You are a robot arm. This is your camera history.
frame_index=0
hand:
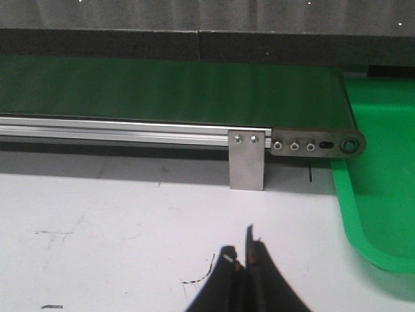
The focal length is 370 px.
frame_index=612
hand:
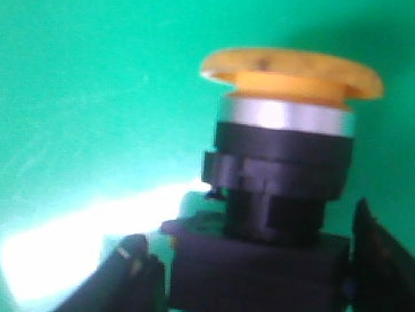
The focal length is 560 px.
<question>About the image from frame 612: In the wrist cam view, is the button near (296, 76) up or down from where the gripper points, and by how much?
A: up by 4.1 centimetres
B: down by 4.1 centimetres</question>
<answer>A</answer>
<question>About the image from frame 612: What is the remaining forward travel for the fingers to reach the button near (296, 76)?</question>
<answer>0.6 centimetres.</answer>
